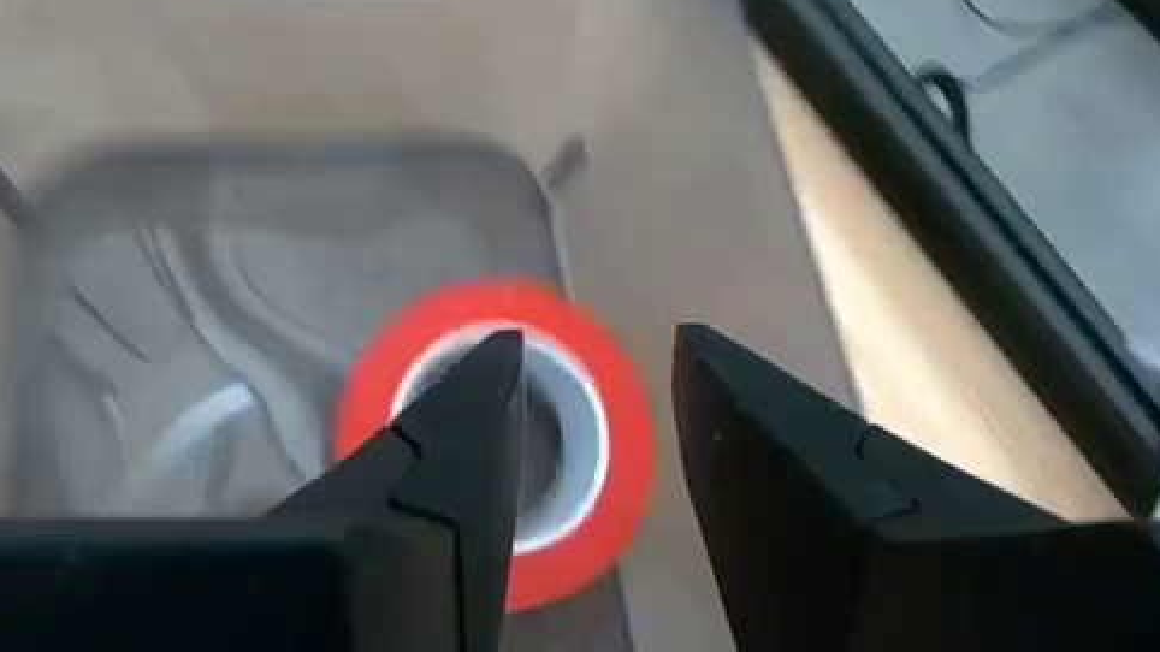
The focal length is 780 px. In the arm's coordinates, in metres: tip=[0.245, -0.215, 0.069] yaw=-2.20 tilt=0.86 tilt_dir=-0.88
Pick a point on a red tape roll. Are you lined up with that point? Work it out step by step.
Red tape roll: pixel (578, 487)
Going straight down, the gripper lands at: (473, 449)
Gap right in the picture ≈ 0.015 m
Gap up in the picture ≈ -0.011 m
Picture right, in the arm's axes = (cos(yaw), sin(yaw)) = (cos(-2.20), sin(-2.20)) = (-0.589, -0.808)
Picture up, in the arm's axes = (-sin(yaw), cos(yaw)) = (0.808, -0.589)
Move = gap right * picture right + gap up * picture up = 0.015 * (-0.589, -0.808) + (-0.011) * (0.808, -0.589) = (-0.018, -0.006) m
Target = tip + move = (0.245, -0.215) + (-0.018, -0.006) = (0.227, -0.221) m
Length of the move = sqrt((-0.018)^2 + (-0.006)^2) = 0.019 m
Lined up (within 0.02 m)? 0.019 < 0.02, so yes
